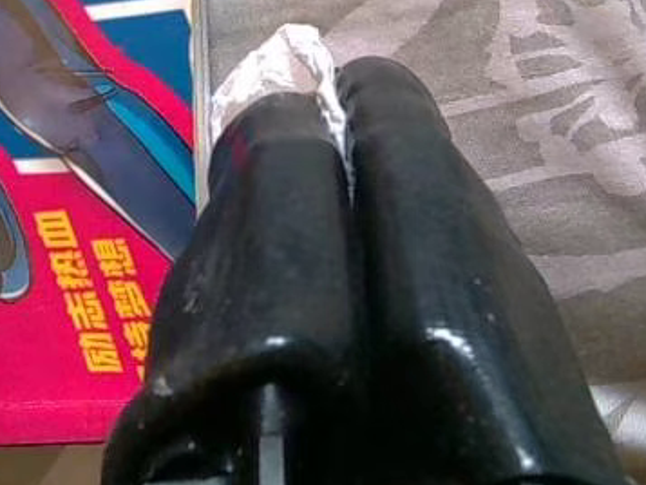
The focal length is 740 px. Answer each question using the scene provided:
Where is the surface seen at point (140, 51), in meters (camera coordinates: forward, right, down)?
(0.129, -0.033, -0.034)

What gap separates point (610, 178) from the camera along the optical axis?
5.32 inches

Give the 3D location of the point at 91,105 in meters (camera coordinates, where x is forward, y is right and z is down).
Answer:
(0.130, -0.042, -0.025)

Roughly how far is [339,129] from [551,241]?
5.4 centimetres

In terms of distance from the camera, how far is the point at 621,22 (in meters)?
0.132

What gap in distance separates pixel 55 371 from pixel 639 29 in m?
0.124

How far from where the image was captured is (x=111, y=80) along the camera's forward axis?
0.424ft

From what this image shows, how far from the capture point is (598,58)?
133mm

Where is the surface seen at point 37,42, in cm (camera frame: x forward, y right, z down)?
(12.9, -5.2, -3.6)

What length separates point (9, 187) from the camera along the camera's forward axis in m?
0.132

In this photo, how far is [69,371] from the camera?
5.24 inches

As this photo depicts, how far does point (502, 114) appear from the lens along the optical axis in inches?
5.28

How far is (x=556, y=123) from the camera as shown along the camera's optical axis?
13.4cm

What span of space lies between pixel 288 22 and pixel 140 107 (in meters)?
0.031

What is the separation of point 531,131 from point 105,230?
3.15 inches

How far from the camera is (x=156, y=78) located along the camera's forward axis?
12.9 centimetres

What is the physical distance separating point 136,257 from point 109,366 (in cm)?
2.0

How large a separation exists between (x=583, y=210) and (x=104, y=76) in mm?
92
